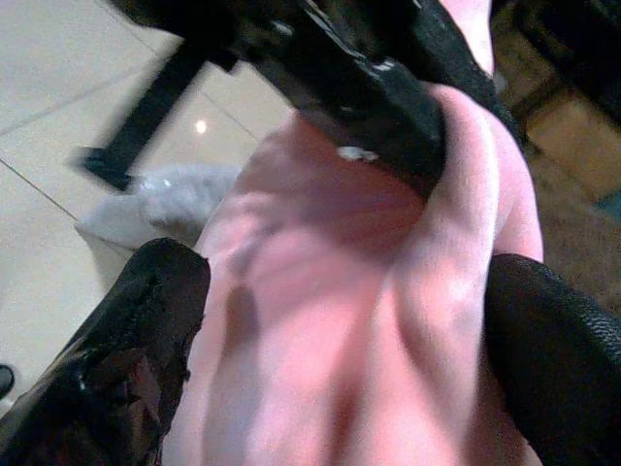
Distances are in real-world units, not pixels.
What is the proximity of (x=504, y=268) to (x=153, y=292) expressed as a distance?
69 millimetres

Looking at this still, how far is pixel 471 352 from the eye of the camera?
0.077 metres

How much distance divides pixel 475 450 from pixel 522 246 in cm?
4.4

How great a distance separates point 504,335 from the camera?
77 mm

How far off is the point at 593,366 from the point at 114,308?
0.077m

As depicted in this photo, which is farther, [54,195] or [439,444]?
[54,195]

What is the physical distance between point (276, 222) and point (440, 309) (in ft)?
0.227

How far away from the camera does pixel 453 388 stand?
0.249ft

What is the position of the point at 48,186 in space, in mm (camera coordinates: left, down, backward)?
(547, -87, -815)

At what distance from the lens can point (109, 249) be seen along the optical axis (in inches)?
31.78

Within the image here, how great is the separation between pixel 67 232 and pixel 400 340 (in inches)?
34.48

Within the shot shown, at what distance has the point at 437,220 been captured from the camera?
8.3cm

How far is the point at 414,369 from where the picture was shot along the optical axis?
0.259 feet

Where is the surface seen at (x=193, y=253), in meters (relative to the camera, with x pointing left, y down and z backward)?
(0.029, 0.006, -0.097)

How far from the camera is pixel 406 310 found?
0.264ft

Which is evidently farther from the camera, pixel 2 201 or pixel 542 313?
pixel 2 201

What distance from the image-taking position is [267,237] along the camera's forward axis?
130 millimetres

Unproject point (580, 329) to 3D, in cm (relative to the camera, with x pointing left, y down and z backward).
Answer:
(-4.4, 1.6, -6.4)

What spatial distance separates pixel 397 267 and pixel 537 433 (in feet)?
0.129

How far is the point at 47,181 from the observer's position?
0.819 meters
